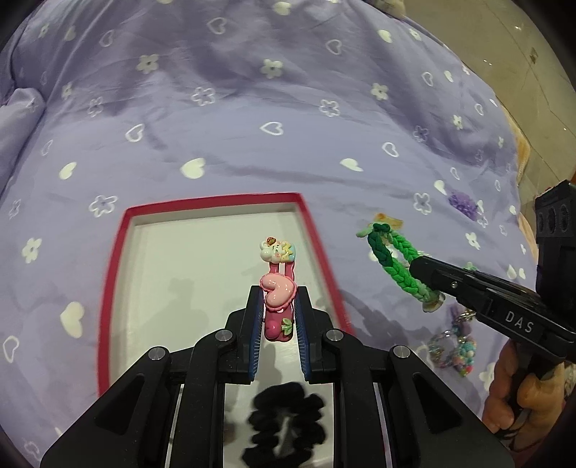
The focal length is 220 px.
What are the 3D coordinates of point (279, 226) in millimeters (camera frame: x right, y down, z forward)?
(2, -12, 263)

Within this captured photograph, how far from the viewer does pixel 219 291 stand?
0.673ft

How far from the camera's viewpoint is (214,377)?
57 mm

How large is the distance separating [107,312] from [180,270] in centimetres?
8.9

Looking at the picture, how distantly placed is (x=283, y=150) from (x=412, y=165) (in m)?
0.282

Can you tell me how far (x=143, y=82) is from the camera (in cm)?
28.3

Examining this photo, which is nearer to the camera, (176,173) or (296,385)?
(296,385)

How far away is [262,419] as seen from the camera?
0.121m

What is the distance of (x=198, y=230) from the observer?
0.244 metres

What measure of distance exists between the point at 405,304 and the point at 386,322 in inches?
1.56

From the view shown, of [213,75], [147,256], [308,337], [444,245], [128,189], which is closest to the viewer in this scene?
[308,337]

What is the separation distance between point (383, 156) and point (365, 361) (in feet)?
1.348

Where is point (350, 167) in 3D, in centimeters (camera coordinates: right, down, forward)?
(11.6, -11.1, 33.1)

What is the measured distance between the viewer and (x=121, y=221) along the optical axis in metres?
0.205

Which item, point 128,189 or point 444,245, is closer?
point 128,189

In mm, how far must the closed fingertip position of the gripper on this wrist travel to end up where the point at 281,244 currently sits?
31

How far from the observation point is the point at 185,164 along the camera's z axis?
30.4 cm

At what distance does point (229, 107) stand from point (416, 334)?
1.461ft

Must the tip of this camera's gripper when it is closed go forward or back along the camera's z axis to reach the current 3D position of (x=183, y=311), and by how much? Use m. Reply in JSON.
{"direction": "forward", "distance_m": 0.056}

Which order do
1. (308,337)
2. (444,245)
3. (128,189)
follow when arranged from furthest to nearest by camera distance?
1. (444,245)
2. (128,189)
3. (308,337)

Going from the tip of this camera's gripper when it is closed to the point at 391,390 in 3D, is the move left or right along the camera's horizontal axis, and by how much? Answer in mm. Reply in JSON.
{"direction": "right", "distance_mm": 37}

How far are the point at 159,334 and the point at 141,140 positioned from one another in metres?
0.306

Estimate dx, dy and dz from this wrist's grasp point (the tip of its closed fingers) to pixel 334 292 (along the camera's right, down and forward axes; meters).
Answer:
(0.051, 0.015, 0.061)

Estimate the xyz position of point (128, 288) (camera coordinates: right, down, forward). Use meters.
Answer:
(-0.154, 0.053, 0.188)

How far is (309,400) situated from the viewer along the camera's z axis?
0.440 feet

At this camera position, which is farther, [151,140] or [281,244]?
[151,140]

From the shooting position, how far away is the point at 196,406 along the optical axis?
45 millimetres
